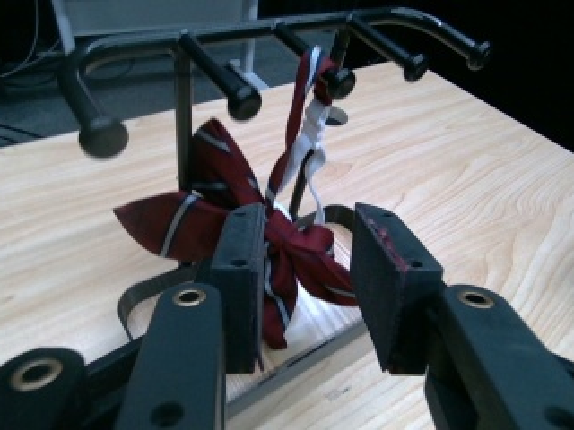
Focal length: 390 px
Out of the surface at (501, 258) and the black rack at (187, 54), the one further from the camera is the surface at (501, 258).
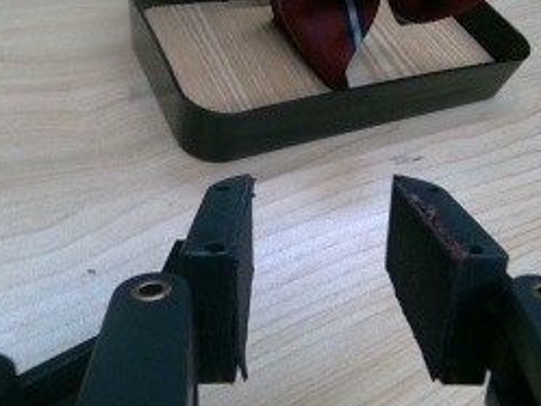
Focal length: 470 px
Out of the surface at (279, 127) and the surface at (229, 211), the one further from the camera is the surface at (279, 127).
